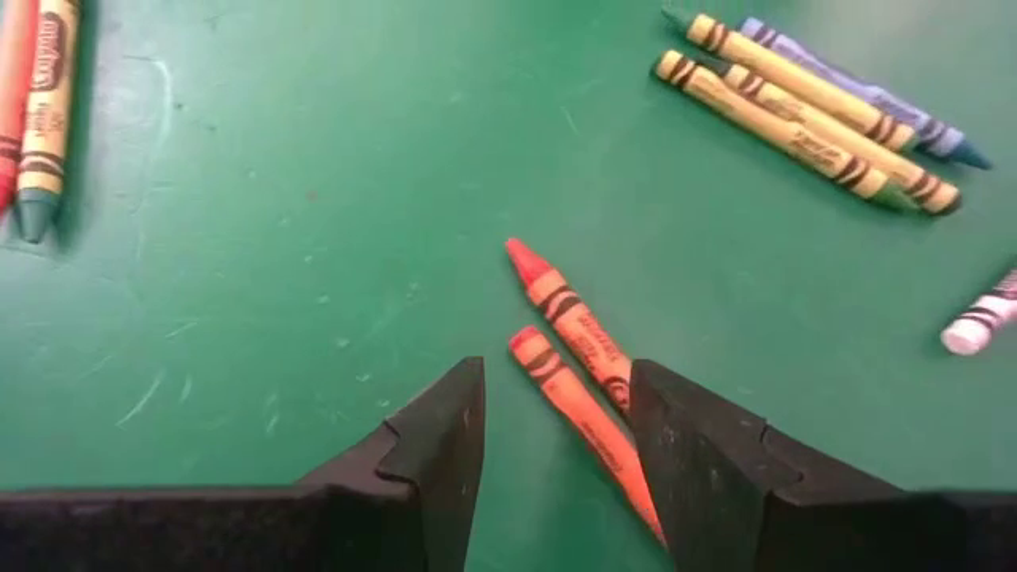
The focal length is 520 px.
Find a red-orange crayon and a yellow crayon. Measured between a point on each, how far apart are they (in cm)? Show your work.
Red-orange crayon: pixel (552, 374), depth: about 12.9 cm
Yellow crayon: pixel (849, 169), depth: about 15.6 cm
Offset across the image: about 10.9 cm
Depth offset = 15.6 - 12.9 = 2.7 cm
Total distance = sqrt(offset across the image^2 + depth offset^2) = sqrt(10.9^2 + 2.7^2) = 11.2 cm
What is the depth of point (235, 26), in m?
0.164
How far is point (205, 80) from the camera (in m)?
0.157
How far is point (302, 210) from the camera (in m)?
0.145
